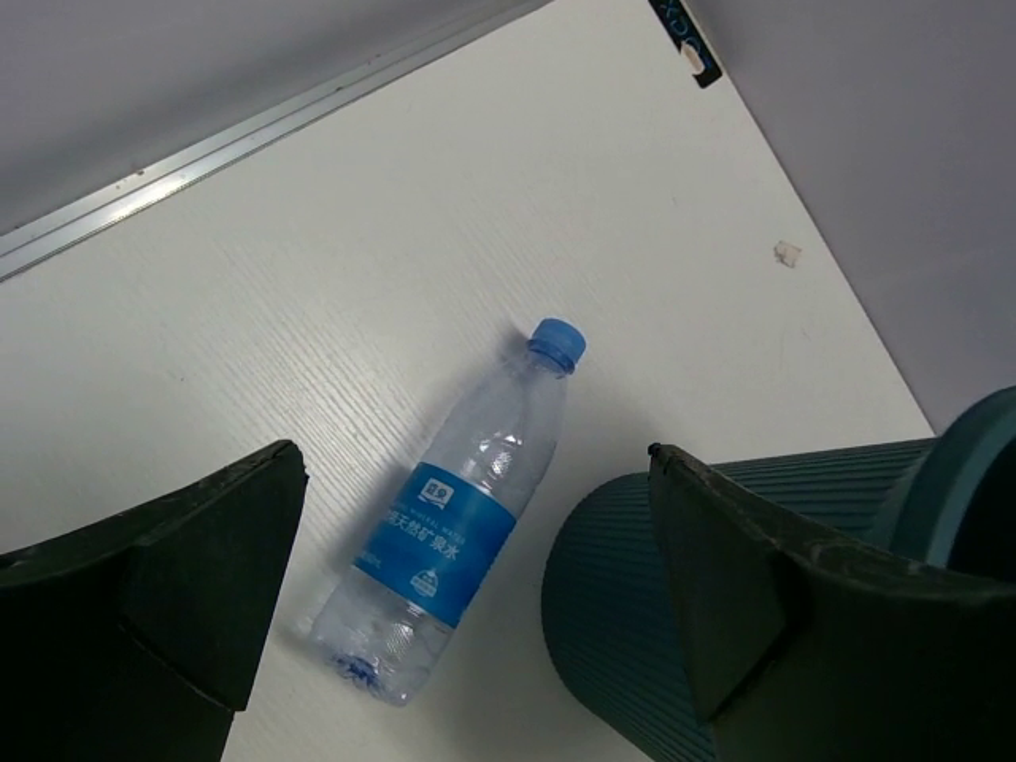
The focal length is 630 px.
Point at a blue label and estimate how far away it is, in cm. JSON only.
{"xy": [432, 551], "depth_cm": 29.9}
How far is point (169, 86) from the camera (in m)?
0.316
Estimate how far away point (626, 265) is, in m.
0.451
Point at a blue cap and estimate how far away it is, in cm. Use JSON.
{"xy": [556, 340], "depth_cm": 36.3}
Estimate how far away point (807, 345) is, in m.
0.524
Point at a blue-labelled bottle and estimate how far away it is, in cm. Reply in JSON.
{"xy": [383, 631], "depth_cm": 29.5}
